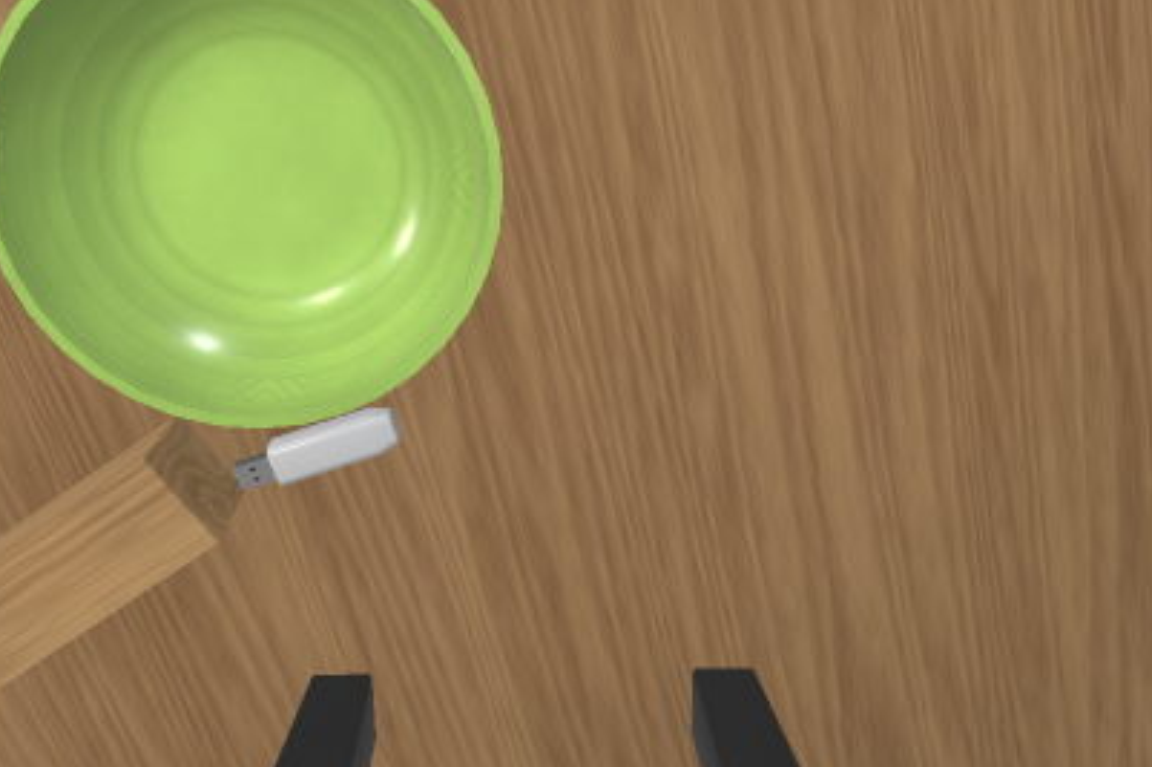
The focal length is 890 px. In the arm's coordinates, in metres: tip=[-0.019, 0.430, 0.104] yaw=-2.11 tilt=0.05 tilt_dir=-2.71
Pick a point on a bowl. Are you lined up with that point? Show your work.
Bowl: pixel (237, 168)
Going straight down, the gripper lands at: (502, 337)
Gap right in the picture ≈ -0.073 m
Gap up in the picture ≈ 0.054 m
Picture right, in the arm's axes = (cos(yaw), sin(yaw)) = (cos(-2.11), sin(-2.11)) = (-0.513, -0.858)
Picture up, in the arm's axes = (-sin(yaw), cos(yaw)) = (0.858, -0.513)
Move = gap right × picture right + gap up × picture up = -0.073 × (-0.513, -0.858) + 0.054 × (0.858, -0.513) = (0.084, 0.035) m
New position = tip + move = (-0.019, 0.430) + (0.084, 0.035) = (0.065, 0.465) m
Distance to move = √(0.084² + 0.035²) = 0.091 m
Lined up (within 0.02 m)? 0.091 ≥ 0.02, so no
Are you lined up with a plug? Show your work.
Plug: pixel (320, 449)
Going straight down, the gripper lands at: (502, 337)
Gap right in the picture ≈ -0.056 m
Gap up in the picture ≈ -0.030 m
Picture right, in the arm's axes = (cos(yaw), sin(yaw)) = (cos(-2.11), sin(-2.11)) = (-0.513, -0.858)
Picture up, in the arm's axes = (-sin(yaw), cos(yaw)) = (0.858, -0.513)
Move = gap right × picture right + gap up × picture up = -0.056 × (-0.513, -0.858) + (-0.030) × (0.858, -0.513) = (0.003, 0.063) m
New position = tip + move = (-0.019, 0.430) + (0.003, 0.063) = (-0.016, 0.493) m
Distance to move = √(0.003² + 0.063²) = 0.063 m
Lined up (within 0.02 m)? 0.063 ≥ 0.02, so no
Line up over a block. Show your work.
Block: pixel (70, 564)
Going straight down, the gripper lands at: (502, 337)
Gap right in the picture ≈ -0.125 m
Gap up in the picture ≈ -0.052 m
Picture right, in the arm's axes = (cos(yaw), sin(yaw)) = (cos(-2.11), sin(-2.11)) = (-0.513, -0.858)
Picture up, in the arm's axes = (-sin(yaw), cos(yaw)) = (0.858, -0.513)
Move = gap right × picture right + gap up × picture up = -0.125 × (-0.513, -0.858) + (-0.052) × (0.858, -0.513) = (0.020, 0.134) m
New position = tip + move = (-0.019, 0.430) + (0.020, 0.134) = (0.001, 0.564) m
Distance to move = √(0.020² + 0.134²) = 0.135 m
Lined up before the move (within 0.02 m)? 0.135 ≥ 0.02, so no
